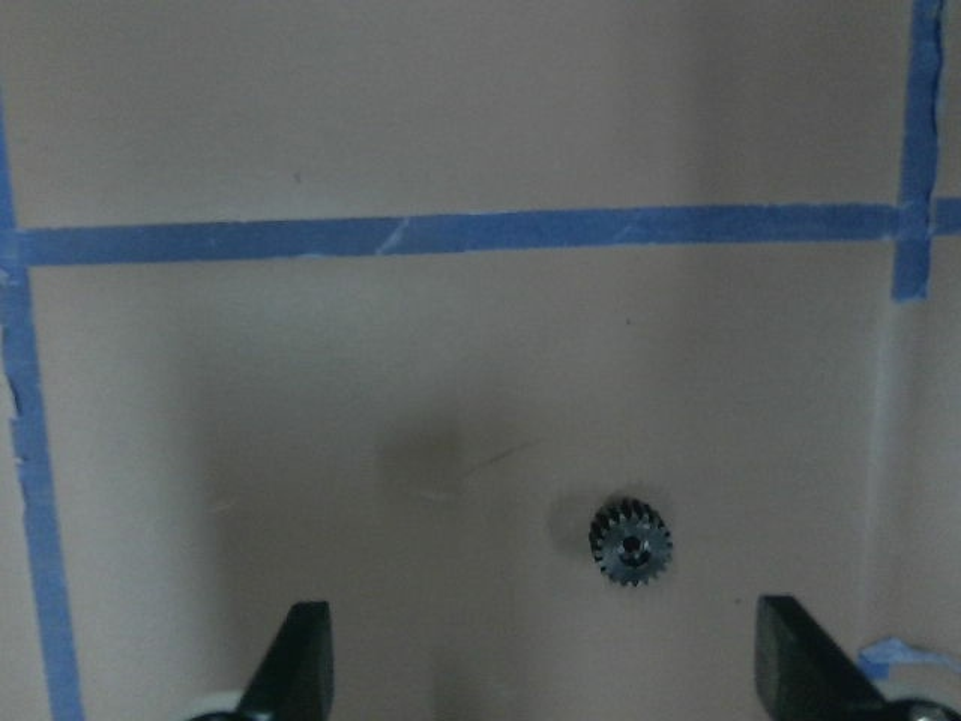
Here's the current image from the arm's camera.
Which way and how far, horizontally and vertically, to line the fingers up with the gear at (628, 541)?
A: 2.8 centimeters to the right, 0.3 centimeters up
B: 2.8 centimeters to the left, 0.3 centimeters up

A

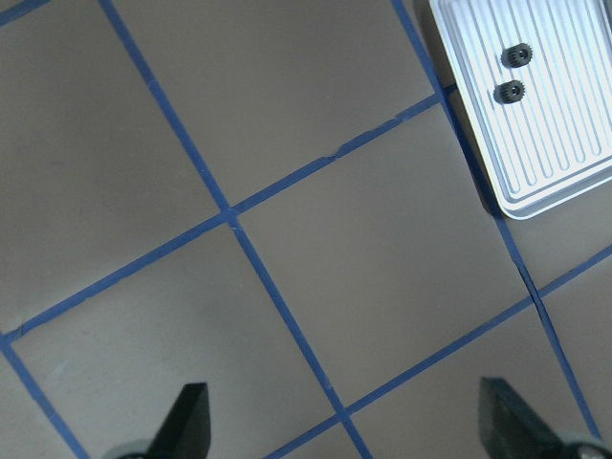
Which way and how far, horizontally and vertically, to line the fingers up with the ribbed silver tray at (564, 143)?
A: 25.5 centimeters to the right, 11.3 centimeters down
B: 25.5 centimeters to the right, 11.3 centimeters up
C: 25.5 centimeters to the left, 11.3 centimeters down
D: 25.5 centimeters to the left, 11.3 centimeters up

B

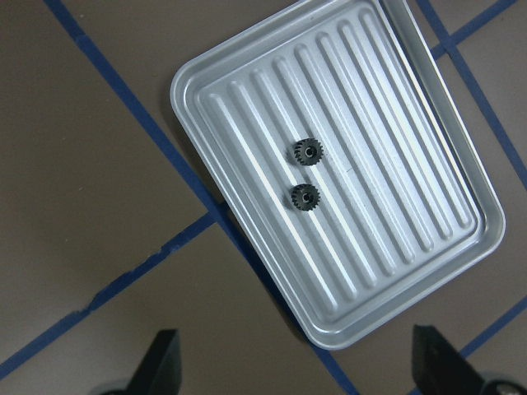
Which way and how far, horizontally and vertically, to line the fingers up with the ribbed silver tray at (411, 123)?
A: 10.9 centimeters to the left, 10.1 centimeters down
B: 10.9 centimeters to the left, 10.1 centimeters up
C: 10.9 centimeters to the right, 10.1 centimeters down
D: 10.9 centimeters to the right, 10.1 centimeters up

D

